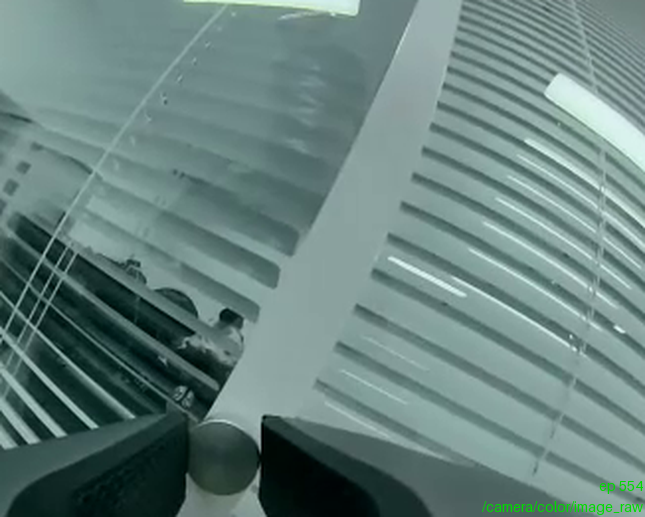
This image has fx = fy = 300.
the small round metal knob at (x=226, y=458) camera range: 3.8 inches
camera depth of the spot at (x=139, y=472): 2.5 inches
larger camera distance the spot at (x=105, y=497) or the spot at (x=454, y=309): The spot at (x=454, y=309)
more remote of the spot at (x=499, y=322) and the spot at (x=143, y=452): The spot at (x=499, y=322)
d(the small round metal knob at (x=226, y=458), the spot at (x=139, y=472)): 1.6 inches
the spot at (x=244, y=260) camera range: 6.4 inches
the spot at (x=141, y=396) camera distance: 5.4 inches
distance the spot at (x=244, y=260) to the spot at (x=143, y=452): 4.4 inches
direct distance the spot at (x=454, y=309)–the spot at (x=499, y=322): 1.1 inches
